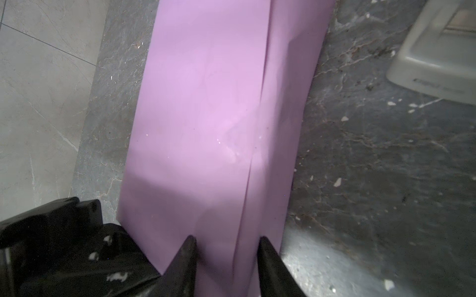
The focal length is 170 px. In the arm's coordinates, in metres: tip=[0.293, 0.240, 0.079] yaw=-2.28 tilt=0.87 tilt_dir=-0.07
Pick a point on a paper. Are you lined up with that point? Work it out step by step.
Paper: pixel (233, 53)
Going straight down, the gripper lands at: (226, 243)
Gap right in the picture ~ 0.016 m
Gap up in the picture ~ 0.098 m
Picture right, in the arm's axes = (cos(yaw), sin(yaw)) = (cos(-2.28), sin(-2.28)) = (-0.651, -0.759)
Picture up, in the arm's axes = (-sin(yaw), cos(yaw)) = (0.759, -0.651)
Move = gap right * picture right + gap up * picture up = 0.016 * (-0.651, -0.759) + 0.098 * (0.759, -0.651) = (0.064, -0.076) m
New position = tip + move = (0.293, 0.240) + (0.064, -0.076) = (0.357, 0.164) m
Distance to move = sqrt(0.064**2 + (-0.076)**2) = 0.099 m
Lined up (within 0.02 m)? 0.099 >= 0.02, so no
